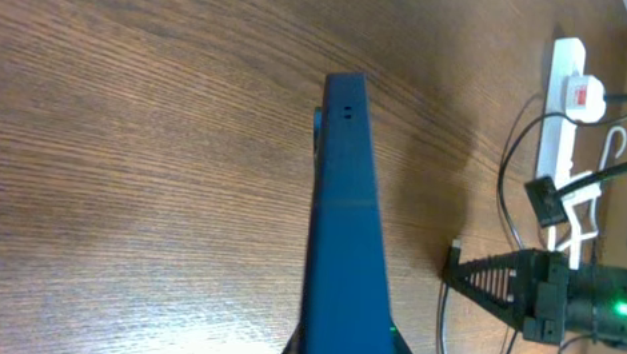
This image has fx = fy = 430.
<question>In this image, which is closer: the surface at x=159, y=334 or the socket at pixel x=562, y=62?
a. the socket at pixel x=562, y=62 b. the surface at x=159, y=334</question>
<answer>b</answer>
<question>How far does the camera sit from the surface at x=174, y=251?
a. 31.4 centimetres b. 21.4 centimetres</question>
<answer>b</answer>
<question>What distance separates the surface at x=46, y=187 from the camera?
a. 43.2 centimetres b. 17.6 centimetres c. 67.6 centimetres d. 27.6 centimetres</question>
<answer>b</answer>
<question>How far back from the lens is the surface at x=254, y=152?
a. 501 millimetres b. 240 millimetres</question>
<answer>b</answer>
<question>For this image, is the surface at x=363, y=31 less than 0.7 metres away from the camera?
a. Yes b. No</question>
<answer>a</answer>
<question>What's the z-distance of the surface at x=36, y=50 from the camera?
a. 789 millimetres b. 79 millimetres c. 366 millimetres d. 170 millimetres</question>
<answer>d</answer>
